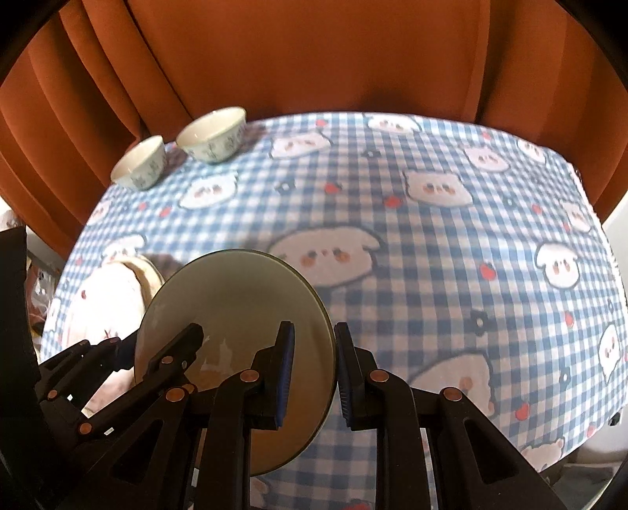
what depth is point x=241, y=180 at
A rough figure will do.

About 34 centimetres from the camera.

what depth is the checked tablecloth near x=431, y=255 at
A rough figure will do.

About 24 centimetres from the camera.

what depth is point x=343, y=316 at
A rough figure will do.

About 22 centimetres from the camera.

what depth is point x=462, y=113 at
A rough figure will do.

About 34 centimetres from the camera.

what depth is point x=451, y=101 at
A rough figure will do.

About 32 centimetres from the camera.

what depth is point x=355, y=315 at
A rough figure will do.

About 22 centimetres from the camera.

